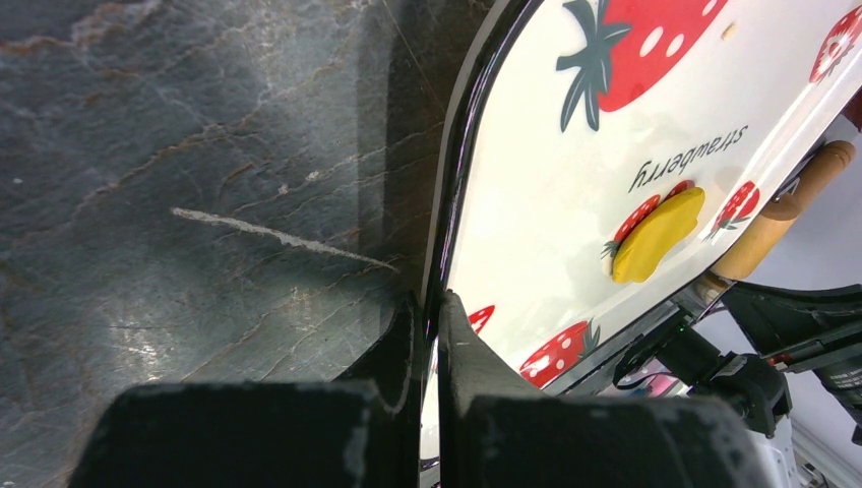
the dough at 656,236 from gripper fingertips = 6.5in
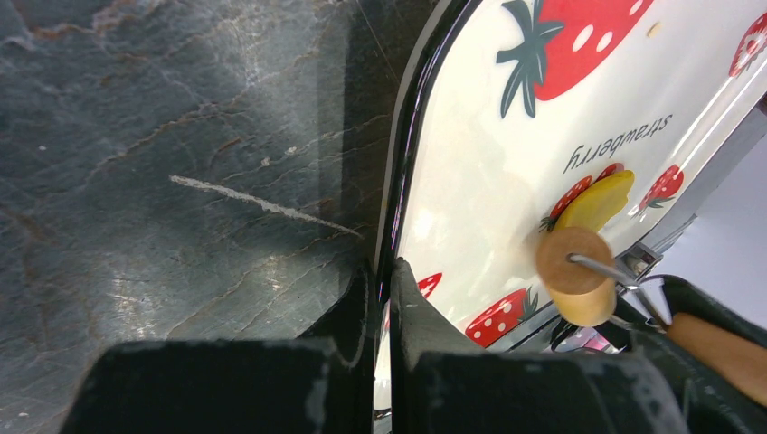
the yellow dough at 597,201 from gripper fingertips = 6.7in
